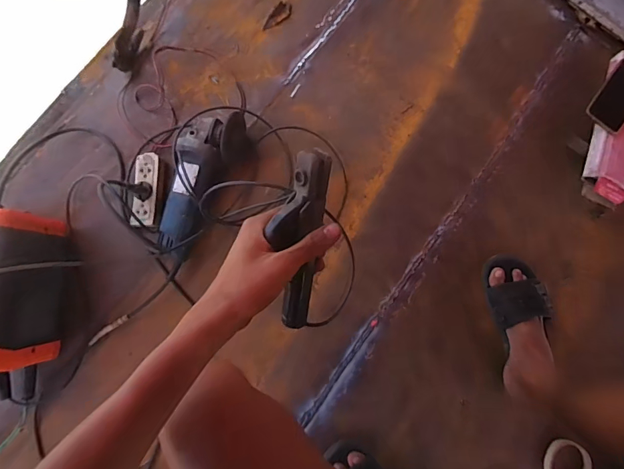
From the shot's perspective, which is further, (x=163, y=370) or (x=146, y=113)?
(x=146, y=113)

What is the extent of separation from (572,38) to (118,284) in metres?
1.068

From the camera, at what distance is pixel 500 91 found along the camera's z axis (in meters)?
0.786

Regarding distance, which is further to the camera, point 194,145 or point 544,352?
point 194,145

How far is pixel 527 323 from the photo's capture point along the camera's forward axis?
666 mm

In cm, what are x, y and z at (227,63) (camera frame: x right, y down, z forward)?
(-17.1, -35.0, 81.5)

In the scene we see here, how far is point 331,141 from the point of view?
30.78 inches

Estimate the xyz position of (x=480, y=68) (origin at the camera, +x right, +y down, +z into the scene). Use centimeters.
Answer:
(36.3, -35.5, 79.4)

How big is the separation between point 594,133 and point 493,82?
23.4cm

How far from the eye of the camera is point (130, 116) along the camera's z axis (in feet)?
2.581

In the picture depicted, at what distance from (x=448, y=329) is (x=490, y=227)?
0.750 ft

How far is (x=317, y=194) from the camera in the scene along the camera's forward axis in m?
0.346

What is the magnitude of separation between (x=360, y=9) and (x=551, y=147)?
1.644 ft

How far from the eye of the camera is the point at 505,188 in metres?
0.768

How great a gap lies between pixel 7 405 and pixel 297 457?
596 mm

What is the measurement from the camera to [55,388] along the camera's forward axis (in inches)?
29.20

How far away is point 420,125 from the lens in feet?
2.580

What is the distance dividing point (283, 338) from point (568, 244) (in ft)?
2.014

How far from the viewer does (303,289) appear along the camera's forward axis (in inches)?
16.02

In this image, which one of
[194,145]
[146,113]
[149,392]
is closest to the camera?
[149,392]

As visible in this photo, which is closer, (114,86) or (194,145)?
(194,145)

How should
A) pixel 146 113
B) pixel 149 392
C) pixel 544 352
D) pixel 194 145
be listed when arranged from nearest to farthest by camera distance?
pixel 149 392, pixel 544 352, pixel 194 145, pixel 146 113

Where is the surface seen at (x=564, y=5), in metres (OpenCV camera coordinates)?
(0.575, -0.522, 0.823)
